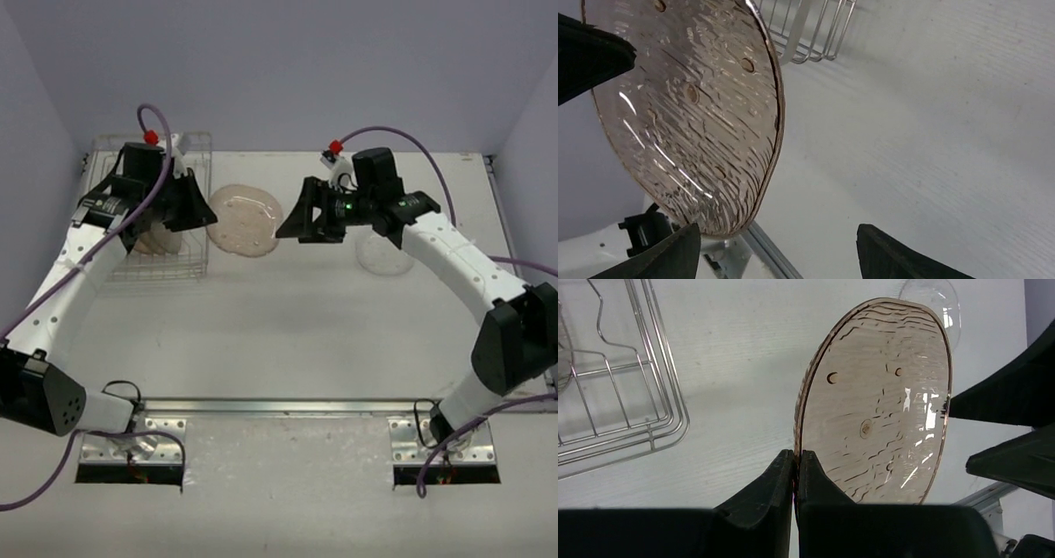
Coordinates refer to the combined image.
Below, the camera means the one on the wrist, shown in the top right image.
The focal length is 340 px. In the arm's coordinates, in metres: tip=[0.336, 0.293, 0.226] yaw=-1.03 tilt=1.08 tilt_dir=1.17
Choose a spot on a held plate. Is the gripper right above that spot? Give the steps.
Held plate: pixel (690, 101)
Going straight down, the gripper lands at: (971, 195)
Offset right in the picture ≈ -0.064 m
Offset up in the picture ≈ 0.065 m
Picture right, in the arm's axes = (cos(yaw), sin(yaw)) = (cos(-1.03), sin(-1.03)) = (0.515, -0.857)
Picture up, in the arm's axes = (-sin(yaw), cos(yaw)) = (0.857, 0.515)
Move = offset right × picture right + offset up × picture up = -0.064 × (0.515, -0.857) + 0.065 × (0.857, 0.515) = (0.023, 0.088) m
Target = tip + move = (0.336, 0.293) + (0.023, 0.088) = (0.359, 0.381) m
Length of the move = √(0.023² + 0.088²) = 0.091 m
Lined up (within 0.02 m)? 0.091 ≥ 0.02, so no
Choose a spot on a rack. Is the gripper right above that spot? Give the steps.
Rack: pixel (816, 22)
Going straight down, the gripper lands at: (971, 195)
Offset right in the picture ≈ -0.179 m
Offset up in the picture ≈ 0.208 m
Picture right, in the arm's axes = (cos(yaw), sin(yaw)) = (cos(-1.03), sin(-1.03)) = (0.515, -0.857)
Picture up, in the arm's axes = (-sin(yaw), cos(yaw)) = (0.857, 0.515)
Move = offset right × picture right + offset up × picture up = -0.179 × (0.515, -0.857) + 0.208 × (0.857, 0.515) = (0.086, 0.261) m
Target = tip + move = (0.336, 0.293) + (0.086, 0.261) = (0.422, 0.554) m
Length of the move = √(0.086² + 0.261²) = 0.275 m
Lined up (within 0.02 m)? 0.275 ≥ 0.02, so no
